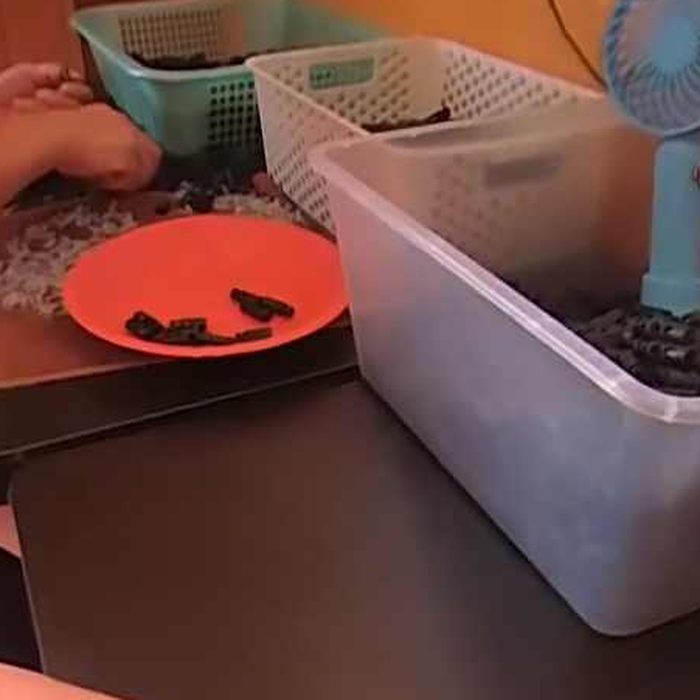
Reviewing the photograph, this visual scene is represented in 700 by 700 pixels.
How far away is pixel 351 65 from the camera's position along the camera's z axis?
881mm

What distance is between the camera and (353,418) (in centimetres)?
54.1

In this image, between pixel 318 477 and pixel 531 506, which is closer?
pixel 531 506

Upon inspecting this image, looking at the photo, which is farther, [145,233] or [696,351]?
[145,233]

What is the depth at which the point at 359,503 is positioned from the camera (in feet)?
1.741

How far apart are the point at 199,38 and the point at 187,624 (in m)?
0.940

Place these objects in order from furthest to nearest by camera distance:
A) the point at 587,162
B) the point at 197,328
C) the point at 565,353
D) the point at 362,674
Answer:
1. the point at 587,162
2. the point at 197,328
3. the point at 362,674
4. the point at 565,353

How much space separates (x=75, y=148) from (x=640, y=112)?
1.485 feet

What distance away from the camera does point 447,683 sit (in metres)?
0.470

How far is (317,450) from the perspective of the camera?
0.540 meters

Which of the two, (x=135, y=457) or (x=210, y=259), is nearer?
(x=135, y=457)

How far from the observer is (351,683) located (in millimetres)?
490

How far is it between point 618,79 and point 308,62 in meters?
0.341

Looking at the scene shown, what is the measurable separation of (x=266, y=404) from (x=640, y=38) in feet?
1.087

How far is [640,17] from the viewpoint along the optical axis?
1.913 ft

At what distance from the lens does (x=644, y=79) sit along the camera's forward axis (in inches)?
23.08

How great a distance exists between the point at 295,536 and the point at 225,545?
0.042m

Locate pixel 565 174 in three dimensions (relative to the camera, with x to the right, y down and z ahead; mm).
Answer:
(152, -125, 658)

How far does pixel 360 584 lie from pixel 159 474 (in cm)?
13.4

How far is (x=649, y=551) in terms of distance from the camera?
363 mm

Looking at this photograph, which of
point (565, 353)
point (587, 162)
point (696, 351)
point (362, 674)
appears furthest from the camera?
point (587, 162)

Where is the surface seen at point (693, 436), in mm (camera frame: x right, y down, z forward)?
(117, 30, 319)

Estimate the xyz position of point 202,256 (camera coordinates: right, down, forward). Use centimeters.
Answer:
(-10.7, -6.7, 64.1)
